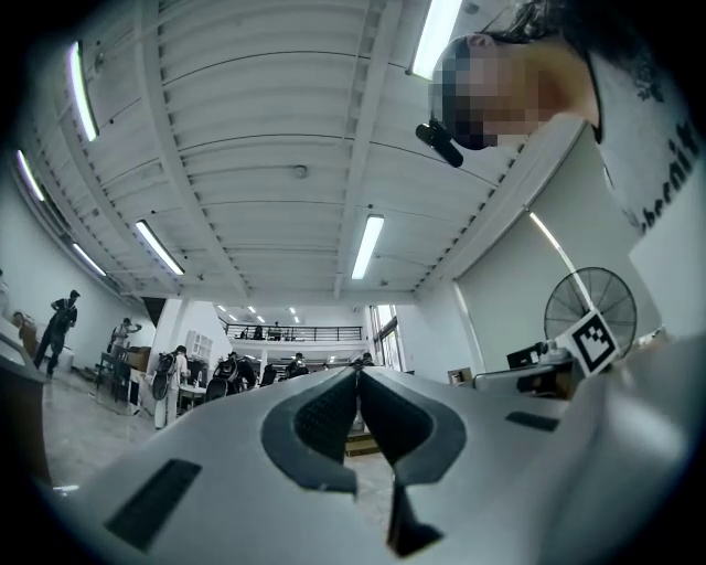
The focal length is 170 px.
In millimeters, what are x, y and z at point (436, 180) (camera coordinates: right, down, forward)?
(930, -1194, 1605)

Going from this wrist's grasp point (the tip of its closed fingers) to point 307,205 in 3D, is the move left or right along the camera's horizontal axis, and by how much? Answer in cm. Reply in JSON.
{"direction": "left", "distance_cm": 57.6}

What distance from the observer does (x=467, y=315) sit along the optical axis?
2564 millimetres

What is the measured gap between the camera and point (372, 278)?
3277 mm

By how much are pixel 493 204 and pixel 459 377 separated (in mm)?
2703

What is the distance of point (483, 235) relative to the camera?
209.9 centimetres

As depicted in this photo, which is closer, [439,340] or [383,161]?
[383,161]

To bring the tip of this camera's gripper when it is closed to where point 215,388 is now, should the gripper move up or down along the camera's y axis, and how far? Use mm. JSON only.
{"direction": "down", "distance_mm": 1418}

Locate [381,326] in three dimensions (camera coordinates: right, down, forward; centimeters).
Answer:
(92.9, 151.5, 580.3)

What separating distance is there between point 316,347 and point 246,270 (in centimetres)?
425.5

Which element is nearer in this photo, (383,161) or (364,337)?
(383,161)

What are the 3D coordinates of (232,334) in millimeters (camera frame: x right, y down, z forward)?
(-5166, 2137, 5841)

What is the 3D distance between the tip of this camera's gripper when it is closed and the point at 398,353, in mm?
5530

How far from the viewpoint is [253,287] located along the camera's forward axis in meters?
3.190

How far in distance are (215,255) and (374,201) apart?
7.955 feet

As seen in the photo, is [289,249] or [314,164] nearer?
[314,164]

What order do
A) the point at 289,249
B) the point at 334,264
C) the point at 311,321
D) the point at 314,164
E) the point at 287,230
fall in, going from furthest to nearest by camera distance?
the point at 311,321 → the point at 334,264 → the point at 289,249 → the point at 287,230 → the point at 314,164

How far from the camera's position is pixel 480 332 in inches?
91.46

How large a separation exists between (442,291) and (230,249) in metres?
3.839

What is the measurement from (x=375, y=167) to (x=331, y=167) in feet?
1.470

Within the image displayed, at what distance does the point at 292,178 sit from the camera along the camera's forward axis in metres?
1.492

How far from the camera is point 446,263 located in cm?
277.4

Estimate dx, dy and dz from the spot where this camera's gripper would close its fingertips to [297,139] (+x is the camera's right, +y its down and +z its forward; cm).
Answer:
(-53.5, -136.9, 106.1)

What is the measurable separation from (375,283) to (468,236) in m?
1.931

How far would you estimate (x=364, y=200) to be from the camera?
5.941 feet

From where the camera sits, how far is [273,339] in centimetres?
598.6

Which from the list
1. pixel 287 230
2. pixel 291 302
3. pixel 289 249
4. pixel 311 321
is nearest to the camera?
pixel 287 230
